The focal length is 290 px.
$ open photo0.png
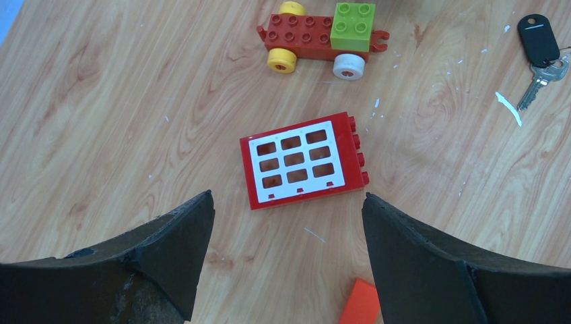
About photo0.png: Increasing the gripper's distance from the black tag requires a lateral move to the left.
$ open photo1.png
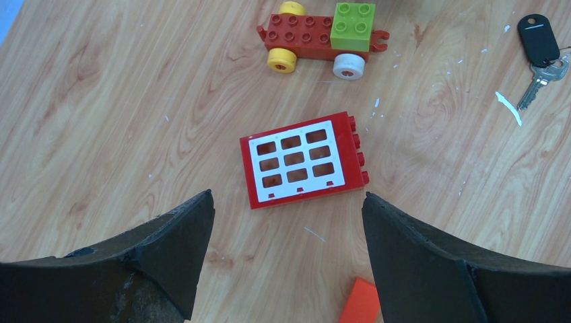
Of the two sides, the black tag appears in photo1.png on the right.
